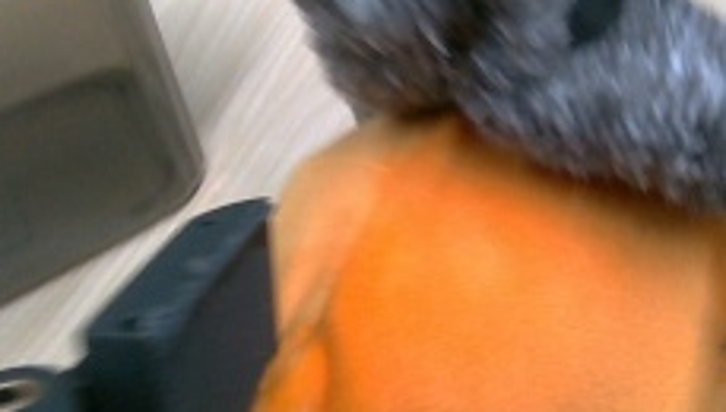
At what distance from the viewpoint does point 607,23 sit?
11.3cm

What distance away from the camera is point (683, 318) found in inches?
3.83

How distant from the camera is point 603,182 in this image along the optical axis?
0.356 feet

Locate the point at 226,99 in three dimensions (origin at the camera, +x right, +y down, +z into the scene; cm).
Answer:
(-6.4, -5.1, 34.1)

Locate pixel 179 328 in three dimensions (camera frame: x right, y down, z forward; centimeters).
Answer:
(-1.7, 1.2, 6.9)

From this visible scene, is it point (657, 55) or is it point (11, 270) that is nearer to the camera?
point (657, 55)

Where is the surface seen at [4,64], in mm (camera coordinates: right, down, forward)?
(-106, -42, 218)

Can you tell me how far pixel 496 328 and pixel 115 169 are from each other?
0.651 feet

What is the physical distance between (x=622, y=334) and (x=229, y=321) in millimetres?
63

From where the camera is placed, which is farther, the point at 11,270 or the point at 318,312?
the point at 11,270

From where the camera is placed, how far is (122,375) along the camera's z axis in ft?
0.221

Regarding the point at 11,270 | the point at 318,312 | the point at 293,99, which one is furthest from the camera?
the point at 293,99

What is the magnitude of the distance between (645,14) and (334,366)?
77 millimetres

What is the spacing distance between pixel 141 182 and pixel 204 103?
7.7 centimetres

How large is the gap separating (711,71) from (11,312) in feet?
0.869

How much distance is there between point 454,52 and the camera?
11.1 centimetres

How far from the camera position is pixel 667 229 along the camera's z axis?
106 millimetres

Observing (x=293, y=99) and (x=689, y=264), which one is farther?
(x=293, y=99)

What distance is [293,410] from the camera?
9.2 centimetres

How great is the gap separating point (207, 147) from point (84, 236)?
0.067 meters

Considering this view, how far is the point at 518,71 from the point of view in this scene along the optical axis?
4.26 inches

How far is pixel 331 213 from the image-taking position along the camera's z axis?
0.111 m

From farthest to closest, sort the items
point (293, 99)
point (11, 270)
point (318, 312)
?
point (293, 99), point (11, 270), point (318, 312)
